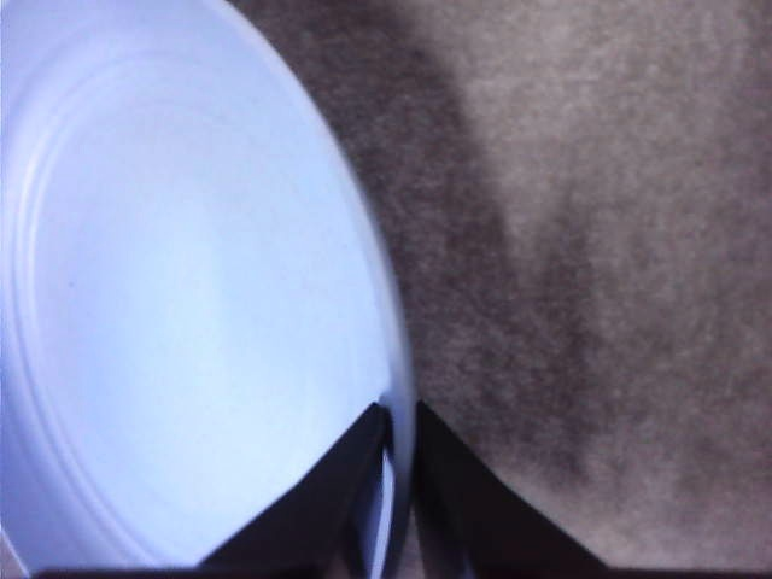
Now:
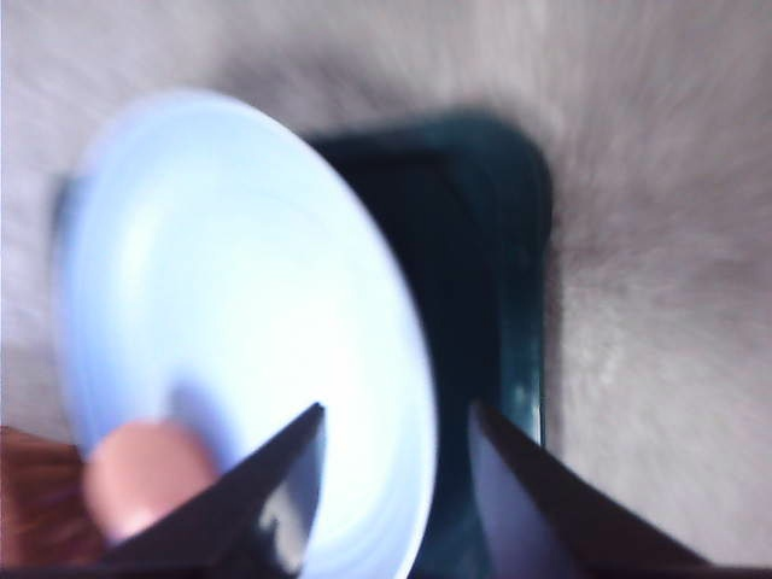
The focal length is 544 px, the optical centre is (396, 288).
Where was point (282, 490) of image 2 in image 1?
on the gripper
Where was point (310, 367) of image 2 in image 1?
out of view
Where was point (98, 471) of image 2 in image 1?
out of view
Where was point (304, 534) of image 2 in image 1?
on the gripper
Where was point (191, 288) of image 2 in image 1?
out of view
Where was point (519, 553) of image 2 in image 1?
on the gripper
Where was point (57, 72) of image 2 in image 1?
out of view
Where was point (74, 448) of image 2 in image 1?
out of view
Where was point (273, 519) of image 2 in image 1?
on the gripper
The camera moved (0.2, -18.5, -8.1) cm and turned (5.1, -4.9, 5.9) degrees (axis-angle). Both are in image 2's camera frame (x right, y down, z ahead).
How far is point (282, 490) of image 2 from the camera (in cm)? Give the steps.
In image 1: it moves with the camera, so can't triangulate
Depth ~ 8.9 cm
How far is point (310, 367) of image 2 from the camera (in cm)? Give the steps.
In image 1: out of view, so can't triangulate
Depth ~ 20.3 cm
